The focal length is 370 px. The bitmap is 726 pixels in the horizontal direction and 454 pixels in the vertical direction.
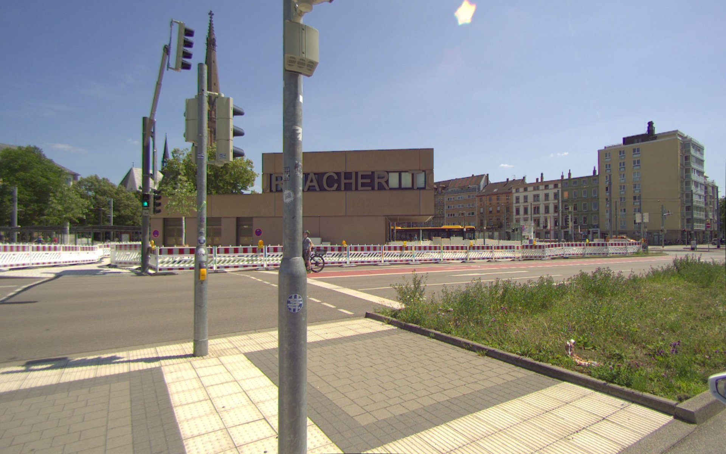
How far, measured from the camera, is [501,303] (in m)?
7.31

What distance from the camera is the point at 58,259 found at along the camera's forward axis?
61.7 ft

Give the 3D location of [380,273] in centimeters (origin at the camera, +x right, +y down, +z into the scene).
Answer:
(56, 157, 1392)

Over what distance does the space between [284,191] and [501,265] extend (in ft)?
57.6

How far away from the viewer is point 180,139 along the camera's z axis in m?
4.78

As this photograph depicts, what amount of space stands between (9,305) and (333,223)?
2084 centimetres

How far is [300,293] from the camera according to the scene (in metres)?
9.09

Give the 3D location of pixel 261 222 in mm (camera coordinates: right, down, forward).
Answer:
(-7860, -544, 28154)

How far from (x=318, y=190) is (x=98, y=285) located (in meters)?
18.7

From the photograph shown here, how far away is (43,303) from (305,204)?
2064cm

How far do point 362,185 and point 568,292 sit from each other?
65.8ft

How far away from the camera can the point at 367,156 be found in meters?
27.4

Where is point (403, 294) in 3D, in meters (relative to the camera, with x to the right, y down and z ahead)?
(0.68, 1.13, 6.77)

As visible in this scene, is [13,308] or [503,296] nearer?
[503,296]

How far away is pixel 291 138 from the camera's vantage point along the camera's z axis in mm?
2051

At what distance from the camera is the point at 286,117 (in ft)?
6.66

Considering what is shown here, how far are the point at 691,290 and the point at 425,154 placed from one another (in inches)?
756

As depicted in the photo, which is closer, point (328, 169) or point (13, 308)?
point (13, 308)

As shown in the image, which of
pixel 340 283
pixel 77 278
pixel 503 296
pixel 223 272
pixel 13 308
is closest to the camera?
pixel 503 296

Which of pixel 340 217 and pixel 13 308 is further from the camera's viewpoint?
pixel 340 217

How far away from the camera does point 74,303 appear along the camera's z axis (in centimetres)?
759

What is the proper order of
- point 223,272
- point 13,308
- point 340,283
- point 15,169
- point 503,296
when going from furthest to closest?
1. point 15,169
2. point 223,272
3. point 340,283
4. point 13,308
5. point 503,296

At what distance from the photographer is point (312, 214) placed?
2777cm
